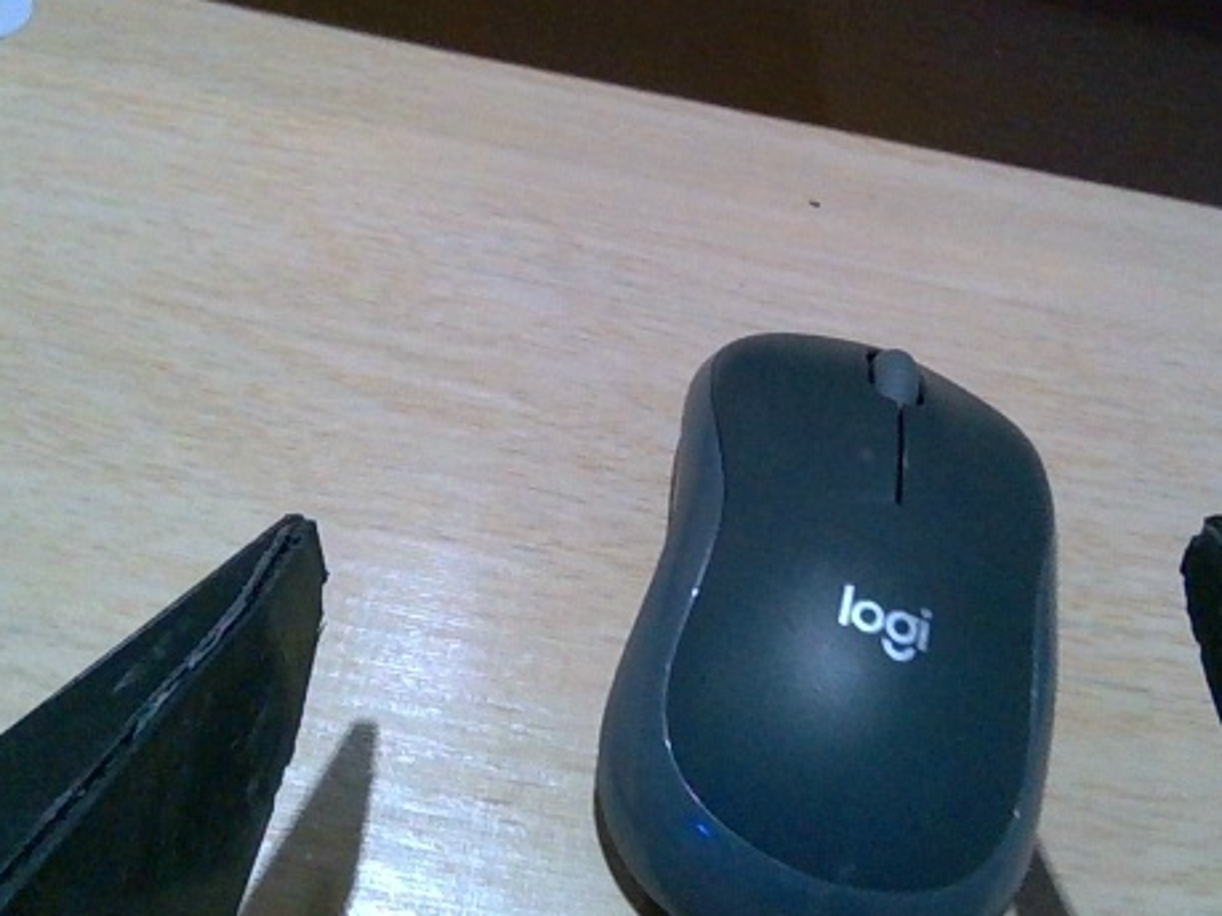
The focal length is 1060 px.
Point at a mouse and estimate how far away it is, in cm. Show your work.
Location: (847, 656)
Endpoints: (637, 622), (1056, 685)
Span in pixels = √((1056 - 637)² + (685 - 622)²) = 424 px
Actual span ≈ 5.3 cm
Distance = focal length · actual span / span in pixels = 1060 · 5.3 / 424 = 13.2 cm
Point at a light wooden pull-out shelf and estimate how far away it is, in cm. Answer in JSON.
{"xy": [206, 256], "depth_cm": 18.8}
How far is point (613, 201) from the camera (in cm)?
21.6
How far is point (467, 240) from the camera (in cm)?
20.2
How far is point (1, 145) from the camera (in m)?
0.197
